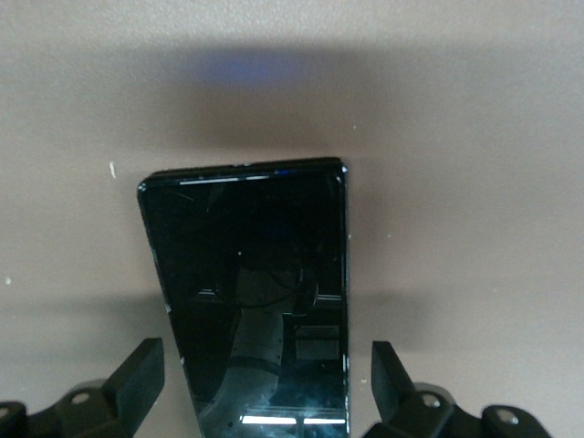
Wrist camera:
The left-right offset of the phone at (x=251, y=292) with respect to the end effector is 0.2 inches to the left.
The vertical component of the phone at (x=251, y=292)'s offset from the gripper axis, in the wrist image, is 1.4 inches up.
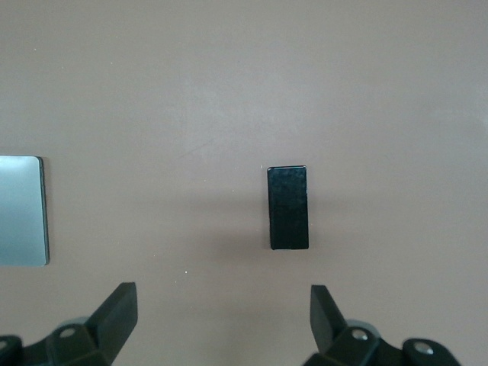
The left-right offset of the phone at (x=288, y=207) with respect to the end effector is 3.7 inches to the right.
